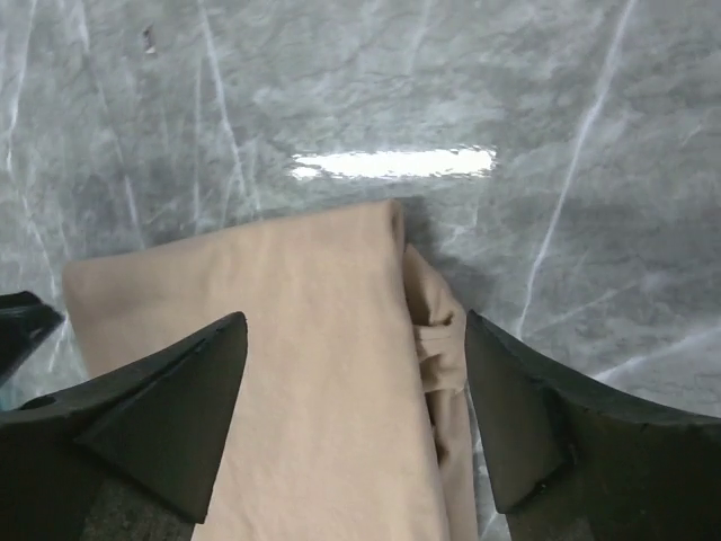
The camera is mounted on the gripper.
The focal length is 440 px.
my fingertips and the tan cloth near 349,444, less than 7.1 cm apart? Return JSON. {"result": false}
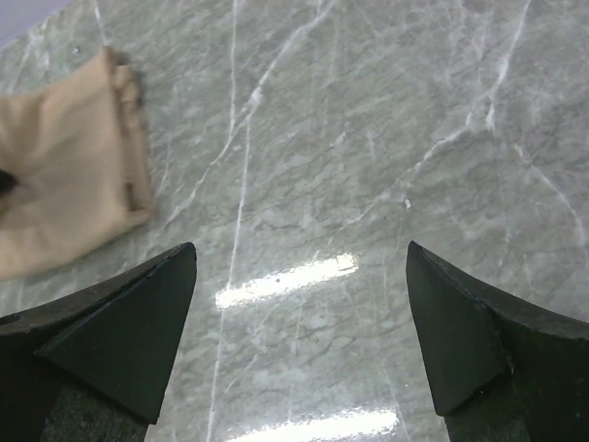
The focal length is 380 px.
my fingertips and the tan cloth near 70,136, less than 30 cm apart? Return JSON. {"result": false}
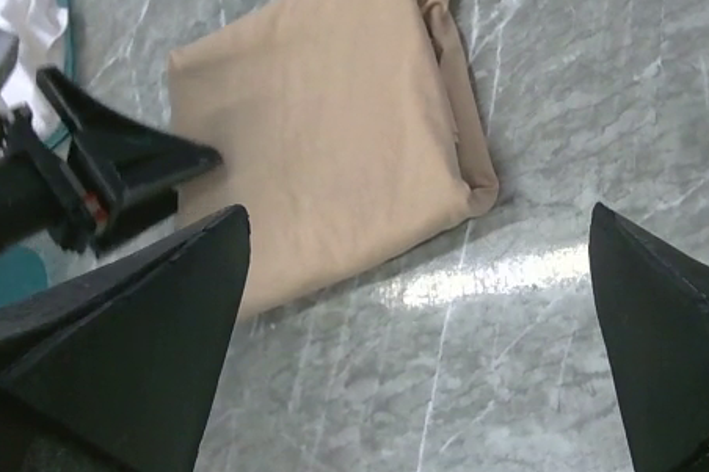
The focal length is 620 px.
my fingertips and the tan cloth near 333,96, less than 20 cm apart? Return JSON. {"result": false}
